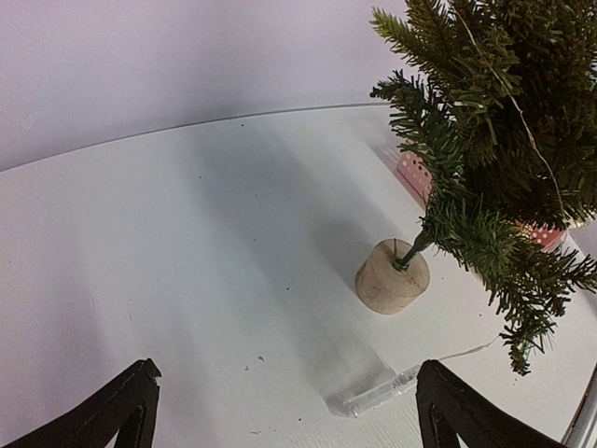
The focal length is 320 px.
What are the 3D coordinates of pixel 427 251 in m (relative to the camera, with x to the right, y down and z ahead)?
(0.193, 0.046, 0.416)

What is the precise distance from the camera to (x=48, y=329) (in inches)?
9.55

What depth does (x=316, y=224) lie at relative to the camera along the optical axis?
404 millimetres

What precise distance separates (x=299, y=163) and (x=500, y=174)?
33.8 centimetres

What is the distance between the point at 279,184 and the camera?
0.436 m

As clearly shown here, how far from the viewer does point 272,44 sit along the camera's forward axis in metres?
0.463

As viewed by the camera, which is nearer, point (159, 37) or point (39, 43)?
point (39, 43)

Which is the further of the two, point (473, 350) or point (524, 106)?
point (473, 350)

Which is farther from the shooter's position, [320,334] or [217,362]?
[320,334]

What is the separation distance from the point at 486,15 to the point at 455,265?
1.205ft

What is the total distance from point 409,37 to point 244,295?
0.275m

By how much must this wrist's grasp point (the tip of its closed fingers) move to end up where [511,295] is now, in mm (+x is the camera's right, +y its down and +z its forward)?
(132, -7, 61)

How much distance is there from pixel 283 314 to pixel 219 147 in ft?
0.873

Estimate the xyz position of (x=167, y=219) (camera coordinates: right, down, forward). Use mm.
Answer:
(-146, 1, 361)

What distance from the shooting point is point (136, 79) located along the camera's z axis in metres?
0.393

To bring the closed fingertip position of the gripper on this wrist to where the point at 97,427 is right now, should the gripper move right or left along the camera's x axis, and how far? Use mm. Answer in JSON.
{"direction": "left", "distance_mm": 46}

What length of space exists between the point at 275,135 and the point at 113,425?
0.480 m

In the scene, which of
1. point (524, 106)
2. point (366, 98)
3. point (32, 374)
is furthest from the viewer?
point (366, 98)

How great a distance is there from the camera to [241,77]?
1.592ft

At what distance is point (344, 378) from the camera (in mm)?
285

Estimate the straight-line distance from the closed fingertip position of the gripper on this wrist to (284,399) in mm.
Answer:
204

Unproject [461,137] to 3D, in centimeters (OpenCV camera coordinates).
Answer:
(9.4, -4.4, 15.3)

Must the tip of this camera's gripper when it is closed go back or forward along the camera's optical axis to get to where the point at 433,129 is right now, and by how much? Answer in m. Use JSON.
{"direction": "forward", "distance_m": 0.060}

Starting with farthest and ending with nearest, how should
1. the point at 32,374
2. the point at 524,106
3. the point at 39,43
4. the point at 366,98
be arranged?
the point at 366,98 → the point at 39,43 → the point at 32,374 → the point at 524,106

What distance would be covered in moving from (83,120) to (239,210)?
0.279 meters

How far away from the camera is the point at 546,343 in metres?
0.352

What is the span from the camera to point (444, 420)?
7.6 cm
